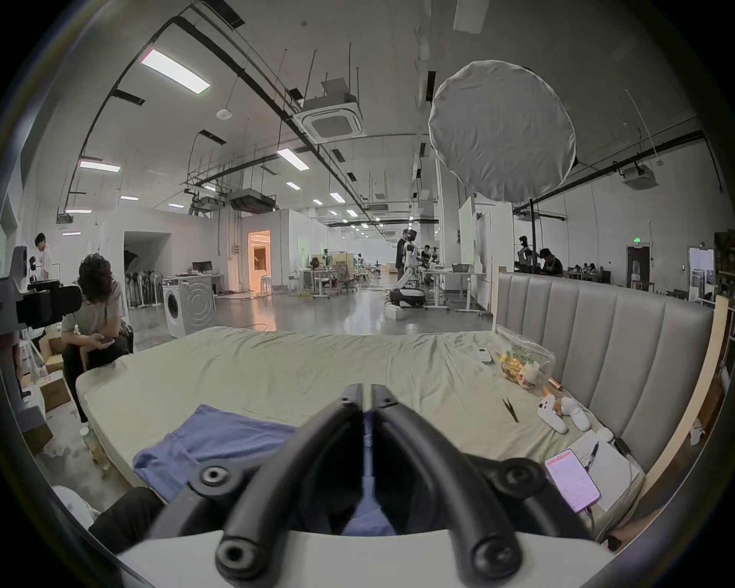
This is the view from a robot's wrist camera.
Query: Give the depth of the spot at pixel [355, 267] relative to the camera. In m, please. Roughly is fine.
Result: Approximately 7.3 m.
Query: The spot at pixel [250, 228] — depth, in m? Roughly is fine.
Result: Approximately 7.1 m.
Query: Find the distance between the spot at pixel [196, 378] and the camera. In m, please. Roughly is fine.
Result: Approximately 0.6 m.
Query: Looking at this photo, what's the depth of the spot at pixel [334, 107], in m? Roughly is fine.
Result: Approximately 2.4 m.
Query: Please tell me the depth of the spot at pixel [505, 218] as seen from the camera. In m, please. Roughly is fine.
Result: Approximately 2.4 m.
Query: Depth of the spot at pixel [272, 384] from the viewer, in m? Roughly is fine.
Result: Approximately 0.7 m.
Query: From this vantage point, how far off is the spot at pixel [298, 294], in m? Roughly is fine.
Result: Approximately 6.3 m.
